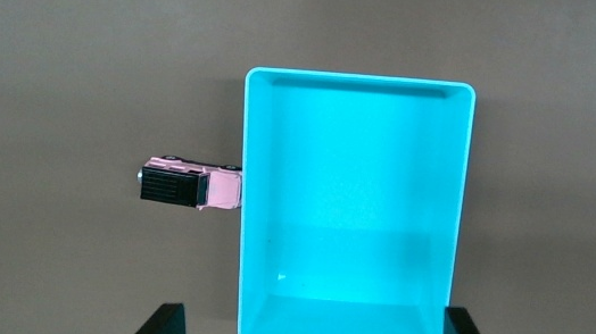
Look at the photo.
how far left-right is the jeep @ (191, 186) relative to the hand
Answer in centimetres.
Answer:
16.4 cm to the left.
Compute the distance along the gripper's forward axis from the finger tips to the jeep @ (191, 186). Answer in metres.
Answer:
About 0.342 m.
